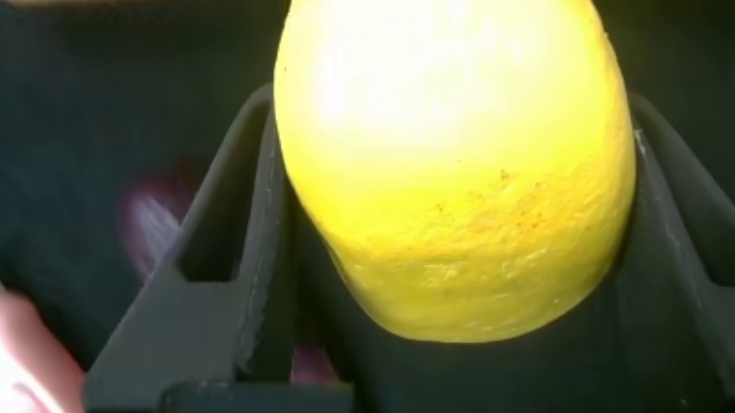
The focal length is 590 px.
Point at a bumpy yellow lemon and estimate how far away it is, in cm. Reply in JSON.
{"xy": [454, 128], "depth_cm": 8.9}
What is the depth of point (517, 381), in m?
0.237
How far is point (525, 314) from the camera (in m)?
0.109
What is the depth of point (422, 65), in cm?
9.0
